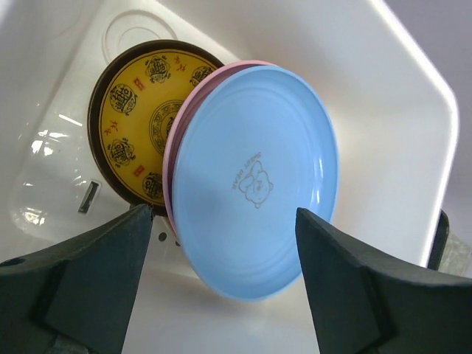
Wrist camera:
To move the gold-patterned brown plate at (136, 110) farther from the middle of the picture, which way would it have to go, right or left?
left

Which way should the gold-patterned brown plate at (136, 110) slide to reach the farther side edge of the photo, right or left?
right

